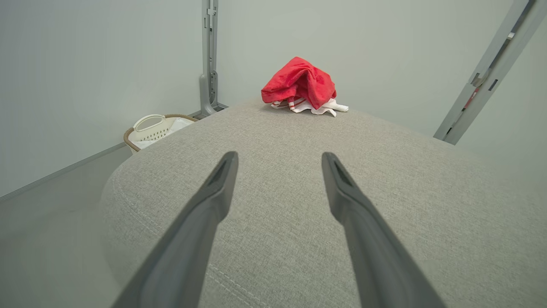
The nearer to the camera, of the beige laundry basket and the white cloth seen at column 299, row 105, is the white cloth.
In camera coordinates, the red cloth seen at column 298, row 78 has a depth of 0.414 m.
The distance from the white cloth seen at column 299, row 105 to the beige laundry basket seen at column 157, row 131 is 0.562 m.
